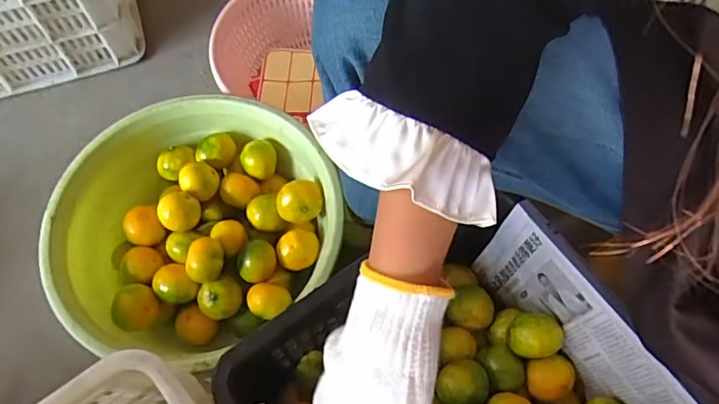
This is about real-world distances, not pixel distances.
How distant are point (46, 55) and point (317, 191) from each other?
542 millimetres

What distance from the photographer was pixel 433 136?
278 mm

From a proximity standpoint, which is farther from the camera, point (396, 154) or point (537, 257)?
point (537, 257)

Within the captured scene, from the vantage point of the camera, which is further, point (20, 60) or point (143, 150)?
point (20, 60)

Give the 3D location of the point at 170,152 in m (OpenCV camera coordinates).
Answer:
(-0.271, -0.071, 0.758)

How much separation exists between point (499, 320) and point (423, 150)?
389 millimetres

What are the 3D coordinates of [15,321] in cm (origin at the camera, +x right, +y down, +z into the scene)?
(-51.8, 18.1, 79.8)

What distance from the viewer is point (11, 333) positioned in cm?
78.5

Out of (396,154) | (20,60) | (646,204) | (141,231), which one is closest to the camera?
(396,154)

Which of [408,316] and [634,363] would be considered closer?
[408,316]

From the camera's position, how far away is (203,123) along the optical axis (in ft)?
2.54

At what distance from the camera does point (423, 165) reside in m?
0.27

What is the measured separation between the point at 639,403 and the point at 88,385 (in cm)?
50.0

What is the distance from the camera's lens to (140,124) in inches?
29.18

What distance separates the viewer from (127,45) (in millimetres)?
927

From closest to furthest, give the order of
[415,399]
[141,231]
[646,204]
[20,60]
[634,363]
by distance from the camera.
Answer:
[415,399], [646,204], [634,363], [141,231], [20,60]

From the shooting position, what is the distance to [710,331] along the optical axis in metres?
0.35

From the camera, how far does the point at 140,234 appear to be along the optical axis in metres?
0.71

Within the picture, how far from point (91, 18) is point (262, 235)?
17.27 inches

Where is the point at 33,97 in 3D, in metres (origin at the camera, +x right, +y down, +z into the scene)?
(-0.558, -0.180, 0.907)

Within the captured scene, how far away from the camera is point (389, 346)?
264 millimetres

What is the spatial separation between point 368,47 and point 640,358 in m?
0.37

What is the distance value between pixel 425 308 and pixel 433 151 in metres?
0.08
